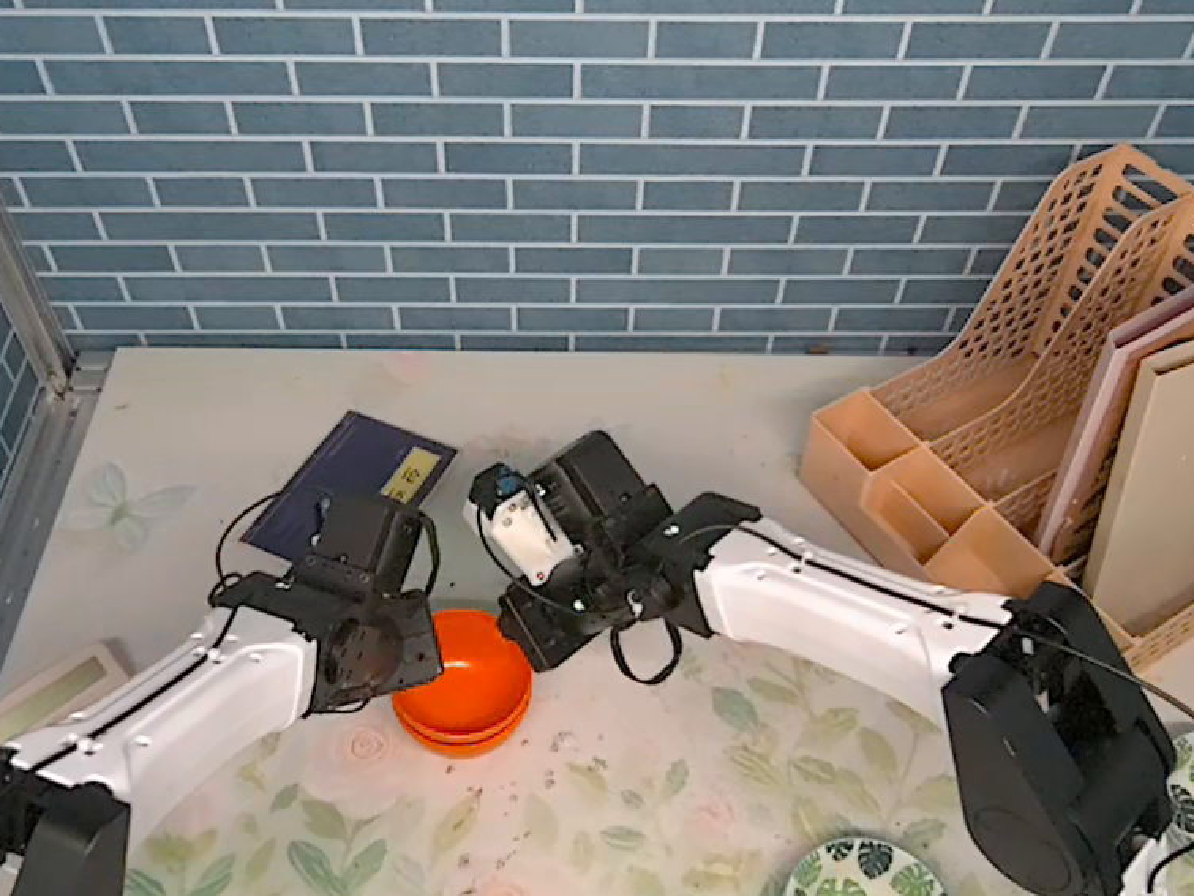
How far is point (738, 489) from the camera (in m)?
1.140
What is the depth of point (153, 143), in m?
1.072
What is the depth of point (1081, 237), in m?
1.103
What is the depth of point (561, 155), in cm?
107.7
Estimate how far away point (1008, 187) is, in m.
1.107
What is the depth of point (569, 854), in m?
0.899
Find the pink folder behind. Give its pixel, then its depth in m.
(1071, 514), 0.940 m
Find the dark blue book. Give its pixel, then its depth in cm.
(359, 454), 114.4 cm
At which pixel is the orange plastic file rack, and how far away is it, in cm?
(954, 459), 110.2 cm
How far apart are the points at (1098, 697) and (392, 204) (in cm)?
79.1
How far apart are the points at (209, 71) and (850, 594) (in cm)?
73.2
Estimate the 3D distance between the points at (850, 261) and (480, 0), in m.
0.458
